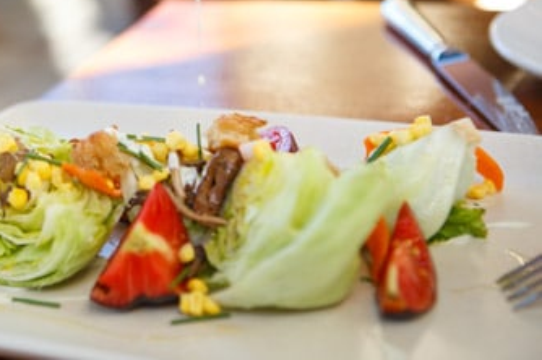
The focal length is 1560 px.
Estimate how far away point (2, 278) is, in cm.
61.7
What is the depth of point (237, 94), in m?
0.842
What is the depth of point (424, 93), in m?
0.824
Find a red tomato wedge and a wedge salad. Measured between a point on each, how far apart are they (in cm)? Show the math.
Red tomato wedge: at (145, 257), depth ≈ 59.1 cm
Wedge salad: at (206, 214), depth ≈ 61.5 cm
Difference across the image ≈ 2.8 cm
Depth difference = 61.5 − 59.1 = 2.4 cm
Distance = √(difference across the image² + depth difference²) = √(2.8² + 2.4²) = 3.7 cm
